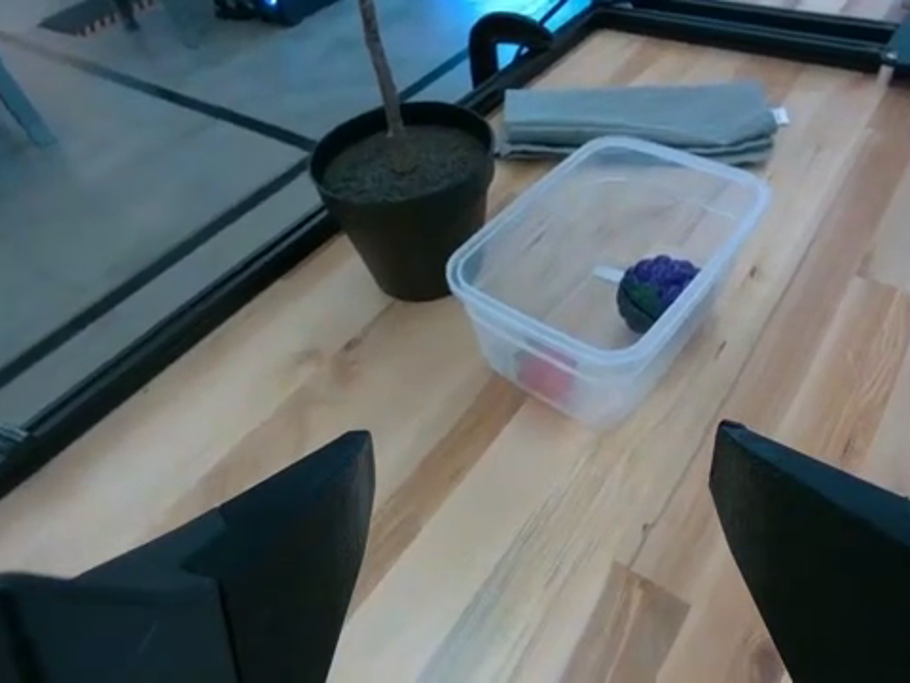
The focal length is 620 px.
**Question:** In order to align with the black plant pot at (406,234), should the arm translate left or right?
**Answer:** left

